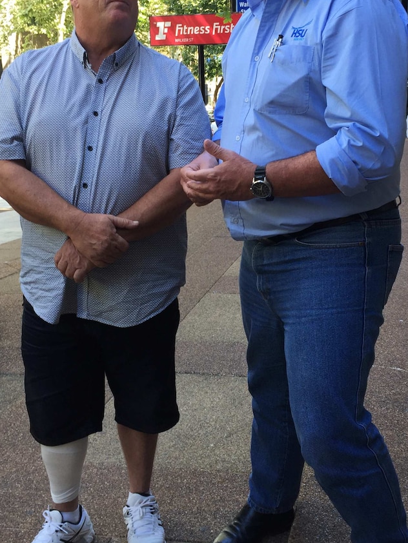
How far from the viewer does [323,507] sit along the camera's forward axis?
2780 millimetres

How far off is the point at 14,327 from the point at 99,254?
329 centimetres

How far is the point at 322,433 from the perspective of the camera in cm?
197

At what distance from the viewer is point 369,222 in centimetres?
200

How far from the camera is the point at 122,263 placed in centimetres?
250

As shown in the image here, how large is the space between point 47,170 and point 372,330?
47.7 inches

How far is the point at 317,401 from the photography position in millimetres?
1971

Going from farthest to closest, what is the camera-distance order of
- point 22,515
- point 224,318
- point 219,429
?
point 224,318
point 219,429
point 22,515

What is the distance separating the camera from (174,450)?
3.37 m

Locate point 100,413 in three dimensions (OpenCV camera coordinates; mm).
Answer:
(-377, 518, 2667)

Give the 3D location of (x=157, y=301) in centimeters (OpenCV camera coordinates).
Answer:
(-16, 10, 253)

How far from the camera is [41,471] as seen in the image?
10.7 feet

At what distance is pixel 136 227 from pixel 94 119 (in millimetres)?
399

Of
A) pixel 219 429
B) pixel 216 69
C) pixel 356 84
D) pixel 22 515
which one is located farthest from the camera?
pixel 216 69

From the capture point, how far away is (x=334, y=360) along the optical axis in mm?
1957

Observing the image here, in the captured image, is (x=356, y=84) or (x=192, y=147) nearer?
(x=356, y=84)

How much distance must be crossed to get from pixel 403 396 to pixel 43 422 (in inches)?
76.3

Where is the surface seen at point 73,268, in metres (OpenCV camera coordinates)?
(-0.43, -0.01, 2.40)

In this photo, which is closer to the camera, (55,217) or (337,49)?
(337,49)

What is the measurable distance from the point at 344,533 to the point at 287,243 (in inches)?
46.6

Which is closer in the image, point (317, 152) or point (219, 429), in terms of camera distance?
point (317, 152)

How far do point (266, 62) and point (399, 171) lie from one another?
0.48m

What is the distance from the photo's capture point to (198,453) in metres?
3.32
